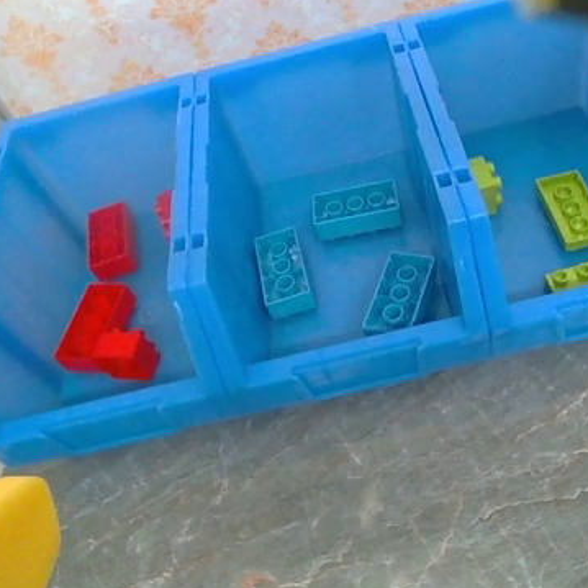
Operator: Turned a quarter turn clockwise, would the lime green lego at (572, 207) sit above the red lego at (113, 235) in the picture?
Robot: no
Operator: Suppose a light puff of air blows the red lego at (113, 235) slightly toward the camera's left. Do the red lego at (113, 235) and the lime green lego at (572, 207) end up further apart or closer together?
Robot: further apart
